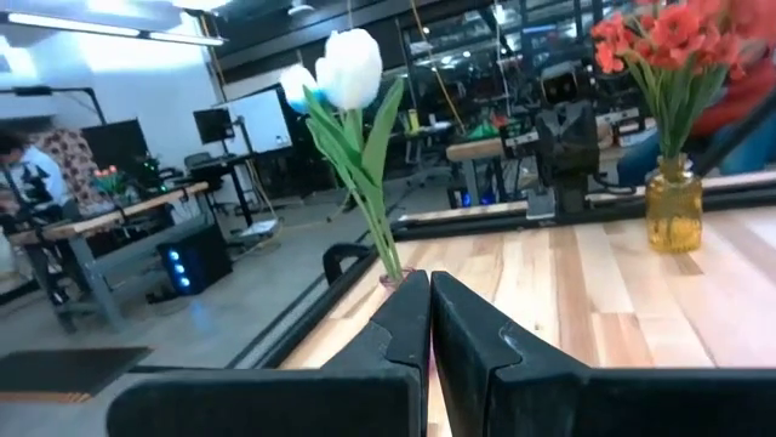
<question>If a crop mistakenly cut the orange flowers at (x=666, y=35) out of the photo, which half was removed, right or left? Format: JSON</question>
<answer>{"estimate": "right"}</answer>
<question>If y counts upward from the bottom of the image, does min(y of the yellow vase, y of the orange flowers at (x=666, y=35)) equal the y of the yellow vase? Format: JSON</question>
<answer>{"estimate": "yes"}</answer>
